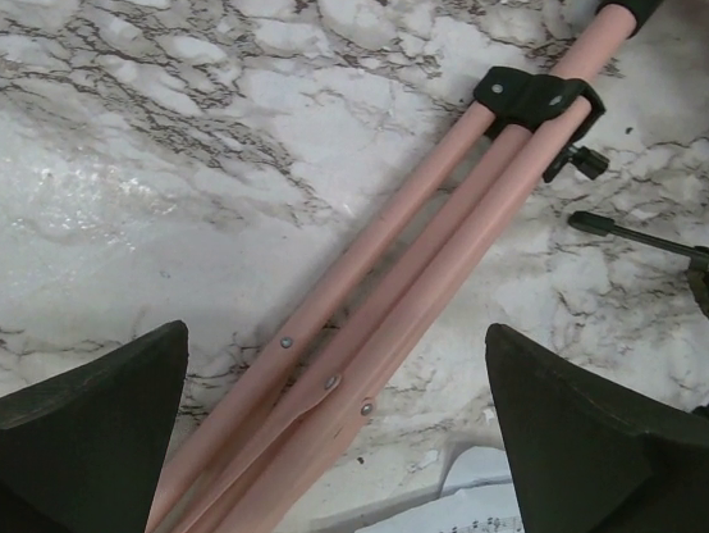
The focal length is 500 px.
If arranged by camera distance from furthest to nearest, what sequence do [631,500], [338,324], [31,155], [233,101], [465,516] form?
[465,516]
[338,324]
[233,101]
[31,155]
[631,500]

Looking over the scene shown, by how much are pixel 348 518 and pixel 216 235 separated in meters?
0.15

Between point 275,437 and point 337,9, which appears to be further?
point 337,9

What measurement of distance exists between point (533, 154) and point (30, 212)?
0.20 m

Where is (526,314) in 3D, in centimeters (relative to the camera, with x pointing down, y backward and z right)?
(2.7, -27.9, 9.6)

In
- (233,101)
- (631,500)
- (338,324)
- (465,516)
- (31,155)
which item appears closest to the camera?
(631,500)

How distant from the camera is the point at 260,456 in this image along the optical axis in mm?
202

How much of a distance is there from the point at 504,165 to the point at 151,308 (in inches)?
6.56

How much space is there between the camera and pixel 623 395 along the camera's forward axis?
0.296 feet

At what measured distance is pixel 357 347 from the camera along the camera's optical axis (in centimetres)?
20.9

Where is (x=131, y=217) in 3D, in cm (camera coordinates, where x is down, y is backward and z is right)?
(-2.0, -20.5, -9.1)

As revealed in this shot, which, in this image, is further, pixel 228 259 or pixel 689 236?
pixel 689 236

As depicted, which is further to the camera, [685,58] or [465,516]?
[685,58]

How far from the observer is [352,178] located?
0.779 feet

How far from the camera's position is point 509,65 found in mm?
264

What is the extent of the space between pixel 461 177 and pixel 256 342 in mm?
131

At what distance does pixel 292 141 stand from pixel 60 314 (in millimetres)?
120

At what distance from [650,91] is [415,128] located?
164 mm

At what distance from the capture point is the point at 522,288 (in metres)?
0.28

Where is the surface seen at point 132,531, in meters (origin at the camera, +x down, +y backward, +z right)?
(0.060, -0.112, -0.050)

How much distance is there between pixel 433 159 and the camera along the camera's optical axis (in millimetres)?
239

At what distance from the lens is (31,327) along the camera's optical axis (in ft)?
0.64

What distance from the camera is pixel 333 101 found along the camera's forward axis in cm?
23.2
